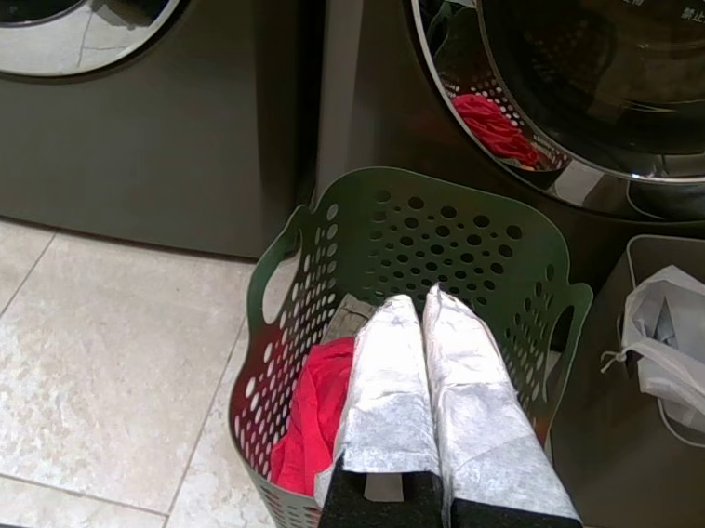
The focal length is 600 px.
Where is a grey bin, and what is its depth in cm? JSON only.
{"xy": [651, 484], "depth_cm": 63.3}
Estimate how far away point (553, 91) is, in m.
0.585
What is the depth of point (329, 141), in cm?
72.4
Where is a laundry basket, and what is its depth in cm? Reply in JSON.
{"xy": [403, 231], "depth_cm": 72.3}
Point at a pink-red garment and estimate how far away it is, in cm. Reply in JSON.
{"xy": [482, 114], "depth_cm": 61.8}
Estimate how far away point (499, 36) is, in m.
0.548
